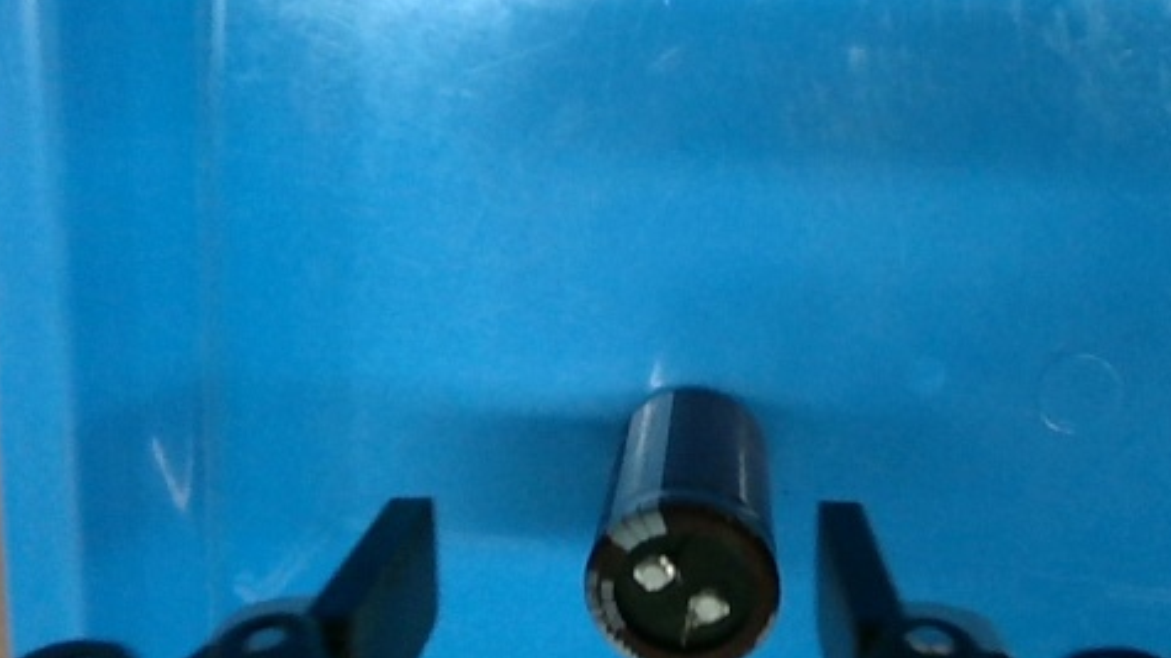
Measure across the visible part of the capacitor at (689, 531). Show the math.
Physical size ≈ 2.7 cm
Endpoints: (600, 531), (772, 531)
Size in the image = 772 - 600 = 172 px
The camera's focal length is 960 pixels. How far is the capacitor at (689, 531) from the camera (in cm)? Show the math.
Depth = focal length × physical size / size in the image = 960 × 2.7 / 172 = 15.1 cm
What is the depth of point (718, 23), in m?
0.172
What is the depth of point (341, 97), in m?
0.177
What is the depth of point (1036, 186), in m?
0.176
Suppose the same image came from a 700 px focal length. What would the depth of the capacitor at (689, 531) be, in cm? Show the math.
Depth = focal length × physical size / size in the image = 700 × 2.7 / 172 = 11.0 cm
